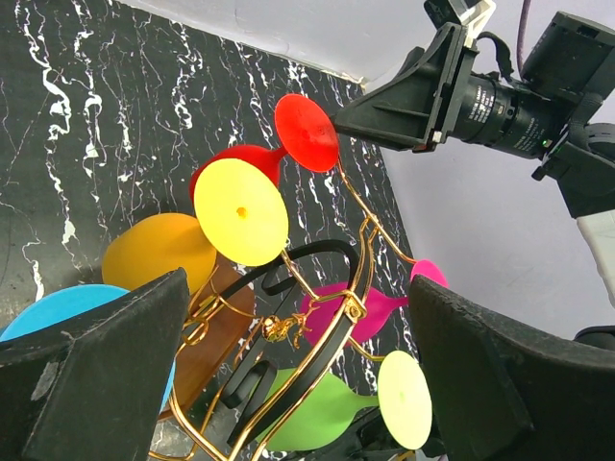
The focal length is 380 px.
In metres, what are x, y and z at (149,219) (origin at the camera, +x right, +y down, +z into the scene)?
(-0.125, -0.011, 0.311)

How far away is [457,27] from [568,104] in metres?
0.123

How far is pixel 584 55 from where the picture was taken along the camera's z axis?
0.971ft

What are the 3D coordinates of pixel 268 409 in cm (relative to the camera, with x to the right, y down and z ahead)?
(-1.9, 10.6, 22.5)

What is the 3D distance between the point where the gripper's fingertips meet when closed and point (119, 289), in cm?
9.4

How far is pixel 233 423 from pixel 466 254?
621 millimetres

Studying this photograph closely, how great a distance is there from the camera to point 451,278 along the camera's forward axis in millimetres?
875

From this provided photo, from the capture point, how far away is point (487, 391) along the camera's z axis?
0.084 meters

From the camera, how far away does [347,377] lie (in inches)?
25.38

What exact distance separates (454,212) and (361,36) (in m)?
0.451

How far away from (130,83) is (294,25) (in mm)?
372

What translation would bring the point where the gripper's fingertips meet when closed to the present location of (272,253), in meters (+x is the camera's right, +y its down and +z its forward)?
(-0.017, -0.005, 0.105)

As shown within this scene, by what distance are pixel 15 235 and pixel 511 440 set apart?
0.463 metres

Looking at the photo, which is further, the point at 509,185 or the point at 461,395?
the point at 509,185

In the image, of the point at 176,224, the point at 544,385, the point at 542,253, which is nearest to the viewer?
the point at 544,385

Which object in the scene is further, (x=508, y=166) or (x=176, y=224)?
(x=508, y=166)

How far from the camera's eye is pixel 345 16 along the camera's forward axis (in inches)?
29.98

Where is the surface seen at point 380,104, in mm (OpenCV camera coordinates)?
(69, -112, 328)

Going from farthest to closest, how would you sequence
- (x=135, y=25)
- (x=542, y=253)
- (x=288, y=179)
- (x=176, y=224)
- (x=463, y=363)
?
(x=542, y=253), (x=288, y=179), (x=135, y=25), (x=176, y=224), (x=463, y=363)

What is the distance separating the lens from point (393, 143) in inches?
13.76

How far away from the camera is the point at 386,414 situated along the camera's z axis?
0.286 m

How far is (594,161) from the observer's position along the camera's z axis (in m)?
0.308

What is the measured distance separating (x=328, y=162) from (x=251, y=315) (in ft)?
0.919

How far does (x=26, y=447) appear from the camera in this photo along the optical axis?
6.6cm

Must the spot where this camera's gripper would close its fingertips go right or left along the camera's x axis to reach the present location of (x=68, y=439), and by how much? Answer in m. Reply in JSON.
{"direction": "left", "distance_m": 0.045}

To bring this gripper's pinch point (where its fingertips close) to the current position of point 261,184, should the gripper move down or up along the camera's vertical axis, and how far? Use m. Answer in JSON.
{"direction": "up", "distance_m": 0.053}

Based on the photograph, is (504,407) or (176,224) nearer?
(504,407)
